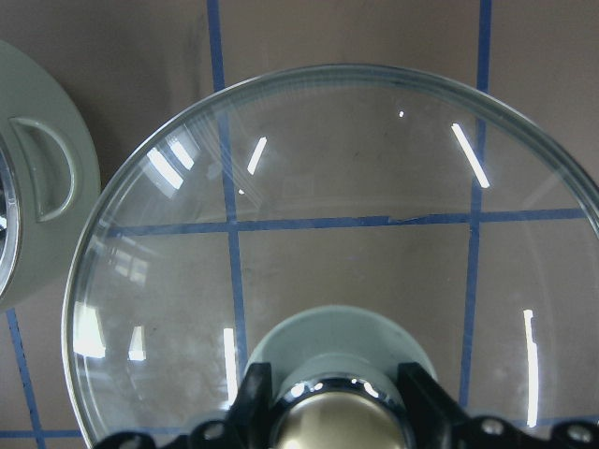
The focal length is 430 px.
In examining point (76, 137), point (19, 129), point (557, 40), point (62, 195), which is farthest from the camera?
point (557, 40)

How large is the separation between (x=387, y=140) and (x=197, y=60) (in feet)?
0.60

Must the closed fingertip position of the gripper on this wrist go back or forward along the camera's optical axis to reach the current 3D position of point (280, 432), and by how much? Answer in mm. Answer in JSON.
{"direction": "back", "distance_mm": 34}

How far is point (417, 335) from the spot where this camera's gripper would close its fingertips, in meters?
0.31

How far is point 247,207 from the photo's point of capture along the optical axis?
38.7 cm

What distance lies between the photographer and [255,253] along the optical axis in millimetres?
422

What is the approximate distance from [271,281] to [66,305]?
252 mm

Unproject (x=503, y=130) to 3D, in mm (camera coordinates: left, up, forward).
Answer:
(-82, 38, 179)

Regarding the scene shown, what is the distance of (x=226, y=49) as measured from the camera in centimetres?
38.2

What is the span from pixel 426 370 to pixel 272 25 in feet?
1.07

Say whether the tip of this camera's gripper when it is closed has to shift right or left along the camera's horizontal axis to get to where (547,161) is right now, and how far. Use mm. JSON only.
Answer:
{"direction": "right", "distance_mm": 89}

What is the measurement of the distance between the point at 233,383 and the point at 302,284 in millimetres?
115

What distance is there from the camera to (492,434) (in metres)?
0.11

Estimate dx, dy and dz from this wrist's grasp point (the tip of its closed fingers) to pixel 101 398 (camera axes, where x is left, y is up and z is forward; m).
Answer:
(0.106, -0.023, 0.042)

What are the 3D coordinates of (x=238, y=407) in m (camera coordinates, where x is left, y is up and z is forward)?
(0.019, -0.053, 0.122)

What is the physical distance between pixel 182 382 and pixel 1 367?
0.23 metres

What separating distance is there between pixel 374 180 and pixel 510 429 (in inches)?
11.69

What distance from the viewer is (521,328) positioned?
1.455 ft

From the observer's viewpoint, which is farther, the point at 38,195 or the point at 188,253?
the point at 188,253

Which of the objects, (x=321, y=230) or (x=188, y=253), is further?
(x=321, y=230)

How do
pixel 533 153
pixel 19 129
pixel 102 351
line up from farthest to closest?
pixel 19 129 > pixel 102 351 > pixel 533 153

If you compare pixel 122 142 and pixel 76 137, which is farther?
pixel 122 142

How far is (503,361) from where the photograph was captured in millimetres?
453

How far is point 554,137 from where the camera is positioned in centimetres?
39.6

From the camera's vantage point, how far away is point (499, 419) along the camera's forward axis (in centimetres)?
11.3

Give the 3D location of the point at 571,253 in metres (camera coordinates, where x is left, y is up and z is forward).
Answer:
(-0.261, -0.032, 0.423)

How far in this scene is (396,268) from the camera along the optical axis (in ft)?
1.42
